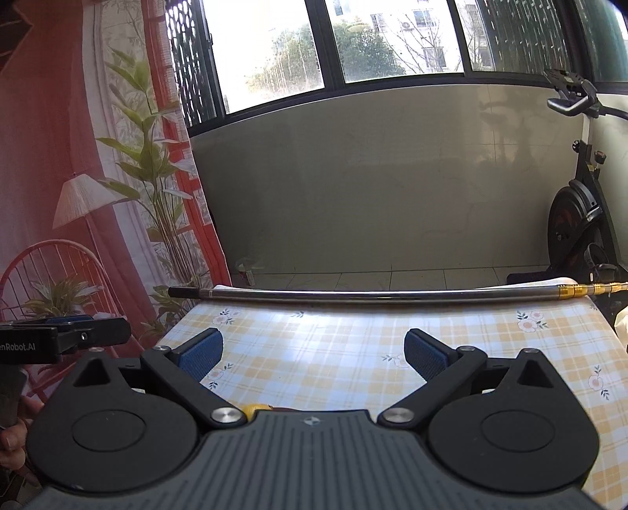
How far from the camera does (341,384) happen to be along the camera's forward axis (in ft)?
1.350

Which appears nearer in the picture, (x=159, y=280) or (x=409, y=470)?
(x=409, y=470)

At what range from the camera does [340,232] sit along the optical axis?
5.329 feet

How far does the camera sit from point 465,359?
79 millimetres

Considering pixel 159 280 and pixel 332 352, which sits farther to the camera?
pixel 159 280

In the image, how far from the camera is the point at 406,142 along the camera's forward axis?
4.233ft

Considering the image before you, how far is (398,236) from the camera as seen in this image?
1.527m

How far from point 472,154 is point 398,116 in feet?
1.327

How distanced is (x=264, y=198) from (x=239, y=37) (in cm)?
107.2

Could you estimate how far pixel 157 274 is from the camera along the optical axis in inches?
36.63

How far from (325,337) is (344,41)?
151.8 cm

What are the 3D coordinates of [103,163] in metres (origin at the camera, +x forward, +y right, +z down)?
(0.711, -0.648, -0.297)

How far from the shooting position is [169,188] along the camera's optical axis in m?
0.951

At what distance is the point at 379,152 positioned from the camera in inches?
53.42

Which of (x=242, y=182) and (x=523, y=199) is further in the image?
(x=242, y=182)

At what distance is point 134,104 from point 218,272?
0.745m

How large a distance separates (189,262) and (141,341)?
352 millimetres

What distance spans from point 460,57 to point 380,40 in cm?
43.1

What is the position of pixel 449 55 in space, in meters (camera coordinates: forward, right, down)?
(1.123, 0.716, -1.054)

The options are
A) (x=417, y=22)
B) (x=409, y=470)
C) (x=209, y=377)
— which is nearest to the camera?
(x=409, y=470)

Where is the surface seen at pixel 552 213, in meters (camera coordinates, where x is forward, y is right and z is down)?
(1.042, 1.160, -0.218)

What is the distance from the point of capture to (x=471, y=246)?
4.623 feet

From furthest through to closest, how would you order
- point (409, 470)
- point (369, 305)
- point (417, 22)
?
point (417, 22)
point (369, 305)
point (409, 470)
